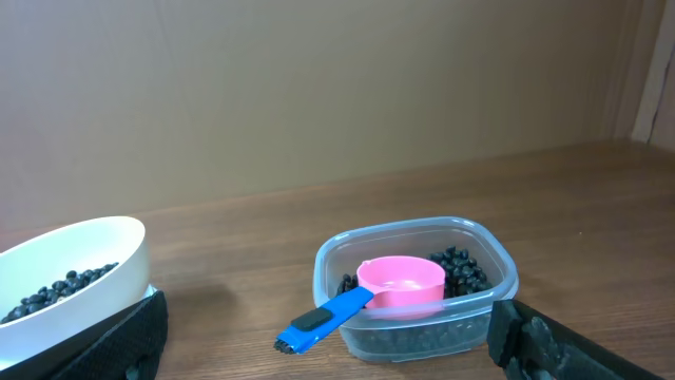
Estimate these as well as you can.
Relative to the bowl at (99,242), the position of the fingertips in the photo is lower.
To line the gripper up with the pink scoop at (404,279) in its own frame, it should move 0.064 m right and 0.136 m down.
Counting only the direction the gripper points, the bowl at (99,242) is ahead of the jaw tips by 0.259 m.
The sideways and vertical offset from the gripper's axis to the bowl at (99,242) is 0.274 m left and 0.148 m down.
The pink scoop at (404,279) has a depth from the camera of 0.316 m.
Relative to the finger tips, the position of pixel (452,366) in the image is lower.
